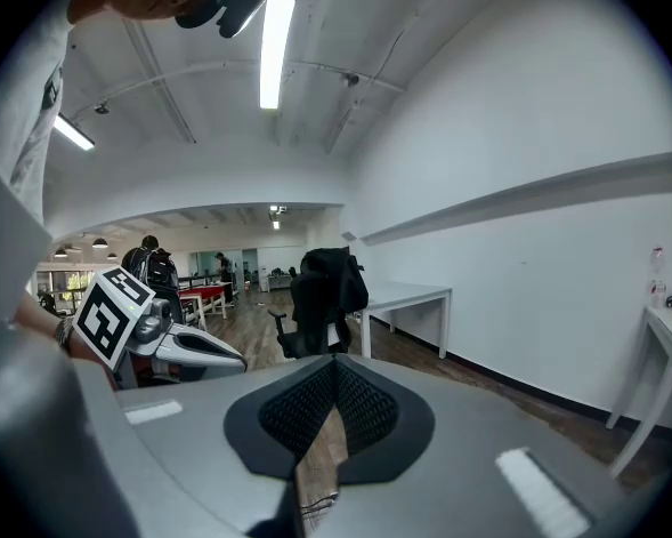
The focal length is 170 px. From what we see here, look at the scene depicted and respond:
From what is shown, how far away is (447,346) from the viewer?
1539 millimetres

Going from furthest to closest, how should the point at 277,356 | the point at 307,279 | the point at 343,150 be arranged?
the point at 343,150 → the point at 277,356 → the point at 307,279

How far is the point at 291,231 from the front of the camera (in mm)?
5583

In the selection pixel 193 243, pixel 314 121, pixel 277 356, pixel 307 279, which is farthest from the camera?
pixel 193 243

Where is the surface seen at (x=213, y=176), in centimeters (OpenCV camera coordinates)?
(-205.0, -155.9, 234.0)

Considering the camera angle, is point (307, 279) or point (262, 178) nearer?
point (307, 279)

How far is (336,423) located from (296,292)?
3.175ft

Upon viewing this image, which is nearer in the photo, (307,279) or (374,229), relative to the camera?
(307,279)

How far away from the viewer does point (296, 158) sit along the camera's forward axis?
2755 millimetres

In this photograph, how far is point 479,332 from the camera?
3.967ft

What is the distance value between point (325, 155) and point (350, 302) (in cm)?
301.4

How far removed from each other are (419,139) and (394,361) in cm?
237.9

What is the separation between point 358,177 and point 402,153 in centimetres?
112.9

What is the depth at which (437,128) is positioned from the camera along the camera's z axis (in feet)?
3.972

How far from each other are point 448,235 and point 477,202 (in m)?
0.439

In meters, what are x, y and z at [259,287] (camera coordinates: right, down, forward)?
(-2.587, 0.614, 5.525)

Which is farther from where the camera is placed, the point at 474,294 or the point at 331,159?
the point at 331,159

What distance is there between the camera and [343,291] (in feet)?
3.382

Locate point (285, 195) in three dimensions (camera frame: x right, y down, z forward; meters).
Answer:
(-0.850, -1.239, 2.733)

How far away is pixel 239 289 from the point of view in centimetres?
540.5

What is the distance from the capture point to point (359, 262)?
3.276 meters

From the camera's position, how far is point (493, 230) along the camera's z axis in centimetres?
106.3

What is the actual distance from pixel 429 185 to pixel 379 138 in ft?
4.046
